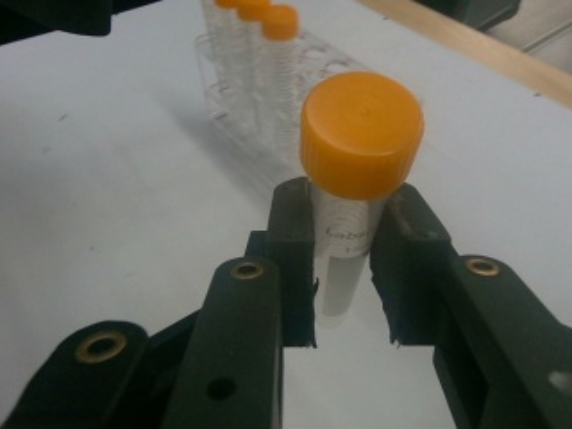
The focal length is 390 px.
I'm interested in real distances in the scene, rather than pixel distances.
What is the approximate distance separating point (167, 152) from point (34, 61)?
20.3 centimetres

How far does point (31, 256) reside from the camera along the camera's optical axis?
0.264 metres

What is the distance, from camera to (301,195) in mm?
82

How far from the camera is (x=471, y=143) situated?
32.2 cm

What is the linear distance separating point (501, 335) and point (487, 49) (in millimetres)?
509

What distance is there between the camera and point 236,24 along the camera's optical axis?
248 millimetres

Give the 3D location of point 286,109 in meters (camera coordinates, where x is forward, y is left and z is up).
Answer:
(0.246, -0.001, 0.066)

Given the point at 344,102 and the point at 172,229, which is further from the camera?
the point at 172,229

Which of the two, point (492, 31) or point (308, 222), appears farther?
point (492, 31)

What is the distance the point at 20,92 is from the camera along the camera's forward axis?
373mm

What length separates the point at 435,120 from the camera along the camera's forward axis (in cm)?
34.1

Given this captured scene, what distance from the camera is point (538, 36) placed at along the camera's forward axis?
180.7 centimetres

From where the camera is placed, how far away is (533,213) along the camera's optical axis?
0.903ft

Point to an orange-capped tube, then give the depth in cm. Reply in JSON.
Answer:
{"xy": [356, 179], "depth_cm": 5.9}

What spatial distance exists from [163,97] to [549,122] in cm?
35.6

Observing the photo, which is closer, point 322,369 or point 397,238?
point 397,238

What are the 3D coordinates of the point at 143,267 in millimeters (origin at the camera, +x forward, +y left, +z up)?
(256, 91, -34)

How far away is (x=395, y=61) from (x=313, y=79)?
18.3cm
